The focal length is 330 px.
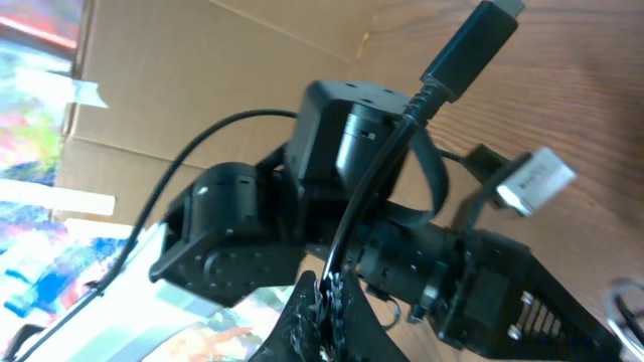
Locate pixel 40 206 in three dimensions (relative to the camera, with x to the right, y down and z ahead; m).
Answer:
(-0.641, 0.063, 0.744)

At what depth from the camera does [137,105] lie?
0.74 m

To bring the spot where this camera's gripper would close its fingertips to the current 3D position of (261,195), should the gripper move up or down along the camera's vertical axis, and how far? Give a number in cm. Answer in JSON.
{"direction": "up", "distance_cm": 2.4}

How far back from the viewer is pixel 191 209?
7.76 inches

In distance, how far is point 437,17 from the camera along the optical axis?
60.8cm

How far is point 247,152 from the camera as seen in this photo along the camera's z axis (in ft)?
2.79

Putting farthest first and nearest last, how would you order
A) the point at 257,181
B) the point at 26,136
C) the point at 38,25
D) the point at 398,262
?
the point at 26,136, the point at 38,25, the point at 257,181, the point at 398,262

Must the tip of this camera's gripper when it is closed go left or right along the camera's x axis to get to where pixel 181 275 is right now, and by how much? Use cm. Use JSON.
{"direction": "left", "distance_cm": 7.4}

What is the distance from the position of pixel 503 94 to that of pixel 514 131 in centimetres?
6.0

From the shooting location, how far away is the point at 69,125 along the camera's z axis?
2.326ft

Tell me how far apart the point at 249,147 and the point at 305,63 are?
256mm

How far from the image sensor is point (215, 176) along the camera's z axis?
0.702 ft

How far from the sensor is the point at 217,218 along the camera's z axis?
0.589 feet

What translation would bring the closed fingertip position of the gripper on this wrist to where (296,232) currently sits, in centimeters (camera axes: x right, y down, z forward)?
(-1.3, -0.4, 9.5)

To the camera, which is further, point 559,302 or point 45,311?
point 45,311

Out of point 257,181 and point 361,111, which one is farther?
point 257,181

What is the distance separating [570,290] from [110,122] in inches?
33.94

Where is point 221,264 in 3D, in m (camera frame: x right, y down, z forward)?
(-0.053, 0.047, 0.177)

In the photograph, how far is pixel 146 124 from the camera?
755mm

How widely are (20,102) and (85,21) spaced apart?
8.46 inches

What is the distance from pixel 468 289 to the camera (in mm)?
184

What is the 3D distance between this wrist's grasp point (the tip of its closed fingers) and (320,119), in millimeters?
101

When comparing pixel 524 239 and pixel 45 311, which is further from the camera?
pixel 45 311

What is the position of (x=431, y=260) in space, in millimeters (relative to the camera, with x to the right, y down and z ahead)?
(67, 49, 194)

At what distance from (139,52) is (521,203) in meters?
0.78

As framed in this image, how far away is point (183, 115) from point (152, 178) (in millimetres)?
177

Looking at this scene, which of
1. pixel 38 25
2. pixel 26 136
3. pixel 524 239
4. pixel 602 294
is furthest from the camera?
pixel 26 136
